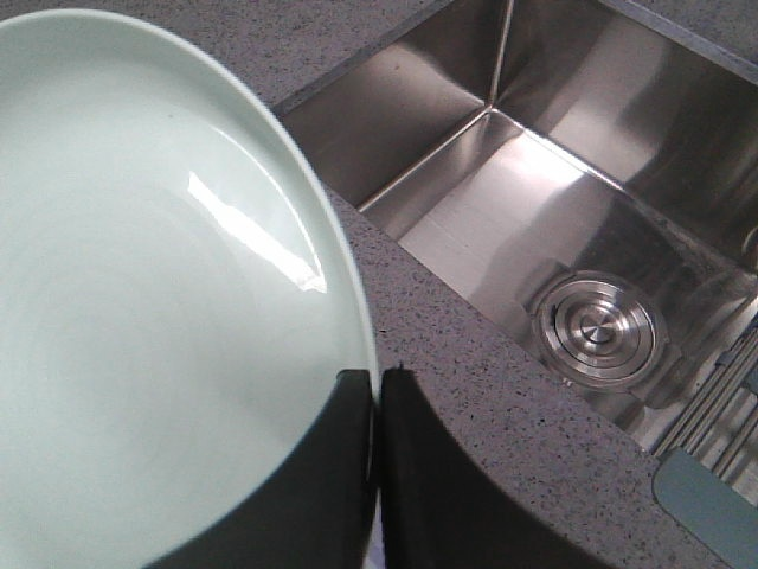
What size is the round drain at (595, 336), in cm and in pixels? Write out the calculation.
True span: about 11.7 cm
Edge pixels: (574, 380), (622, 284)
Span in the image = sqrt((622 - 574)^2 + (380 - 284)^2) = 107 px
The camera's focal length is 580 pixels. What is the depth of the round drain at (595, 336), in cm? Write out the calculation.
Distance = focal length * true span / span in the image = 580 * 11.7 / 107 = 63.4 cm
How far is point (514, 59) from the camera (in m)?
0.675
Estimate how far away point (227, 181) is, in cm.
14.6
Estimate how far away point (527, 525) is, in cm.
6.6
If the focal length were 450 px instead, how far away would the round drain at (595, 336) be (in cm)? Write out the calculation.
Distance = focal length * true span / span in the image = 450 * 11.7 / 107 = 49.2 cm
